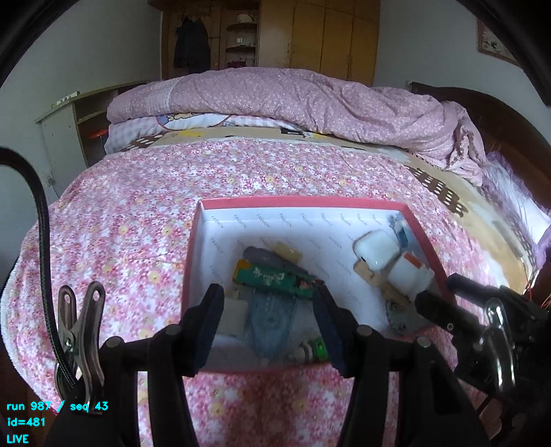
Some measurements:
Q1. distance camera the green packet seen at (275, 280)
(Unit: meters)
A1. 0.178

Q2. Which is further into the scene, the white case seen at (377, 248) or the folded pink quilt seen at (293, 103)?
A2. folded pink quilt

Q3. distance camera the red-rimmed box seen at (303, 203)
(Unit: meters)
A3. 0.250

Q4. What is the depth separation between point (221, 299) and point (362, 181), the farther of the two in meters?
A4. 0.237

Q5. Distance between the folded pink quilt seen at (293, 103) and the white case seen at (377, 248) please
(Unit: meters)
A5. 0.601

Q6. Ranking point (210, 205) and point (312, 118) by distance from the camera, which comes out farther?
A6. point (312, 118)

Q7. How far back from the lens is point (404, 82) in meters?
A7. 1.571

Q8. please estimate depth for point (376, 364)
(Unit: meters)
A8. 0.055

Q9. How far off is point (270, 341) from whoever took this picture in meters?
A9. 0.160

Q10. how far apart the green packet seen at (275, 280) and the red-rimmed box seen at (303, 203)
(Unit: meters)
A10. 0.112

